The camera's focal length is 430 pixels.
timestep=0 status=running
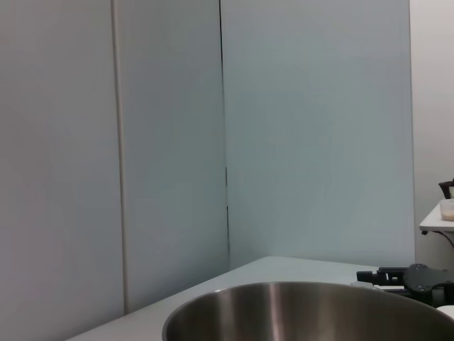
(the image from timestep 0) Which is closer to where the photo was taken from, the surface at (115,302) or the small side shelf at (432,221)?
surface at (115,302)
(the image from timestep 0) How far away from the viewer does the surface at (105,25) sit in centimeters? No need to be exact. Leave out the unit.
60
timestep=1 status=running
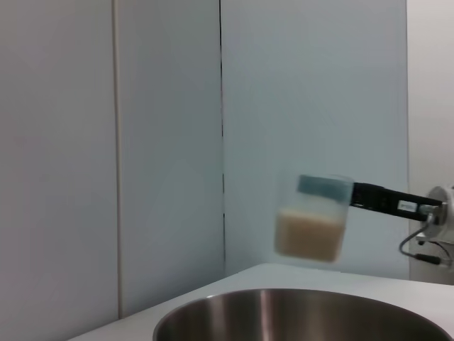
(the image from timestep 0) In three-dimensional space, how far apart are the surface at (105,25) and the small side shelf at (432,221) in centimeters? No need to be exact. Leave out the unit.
145
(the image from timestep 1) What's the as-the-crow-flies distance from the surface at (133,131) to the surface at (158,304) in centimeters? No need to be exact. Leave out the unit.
29
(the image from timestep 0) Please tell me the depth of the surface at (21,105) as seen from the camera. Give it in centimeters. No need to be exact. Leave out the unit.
48
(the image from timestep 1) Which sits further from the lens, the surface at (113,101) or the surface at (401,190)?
surface at (401,190)
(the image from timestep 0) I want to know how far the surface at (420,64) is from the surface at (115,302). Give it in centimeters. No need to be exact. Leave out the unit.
226
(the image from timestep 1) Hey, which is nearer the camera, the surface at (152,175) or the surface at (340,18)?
surface at (152,175)
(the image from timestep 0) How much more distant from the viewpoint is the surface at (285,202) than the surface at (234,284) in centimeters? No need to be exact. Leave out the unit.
19
